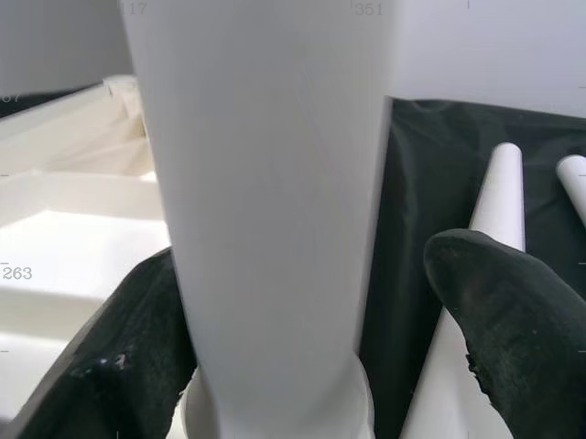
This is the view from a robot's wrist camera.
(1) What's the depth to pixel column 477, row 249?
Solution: 7.9 cm
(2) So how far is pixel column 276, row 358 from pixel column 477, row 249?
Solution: 4.8 cm
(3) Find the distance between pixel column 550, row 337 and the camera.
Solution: 5.9 cm
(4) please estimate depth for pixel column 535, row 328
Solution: 6.1 cm
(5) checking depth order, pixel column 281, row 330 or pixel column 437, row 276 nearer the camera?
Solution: pixel column 281, row 330
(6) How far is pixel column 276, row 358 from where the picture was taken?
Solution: 6.4 cm
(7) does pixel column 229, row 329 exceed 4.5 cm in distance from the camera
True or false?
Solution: true
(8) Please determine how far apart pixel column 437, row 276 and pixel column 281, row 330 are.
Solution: 5.2 cm
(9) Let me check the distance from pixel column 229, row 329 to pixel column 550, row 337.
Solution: 5.2 cm
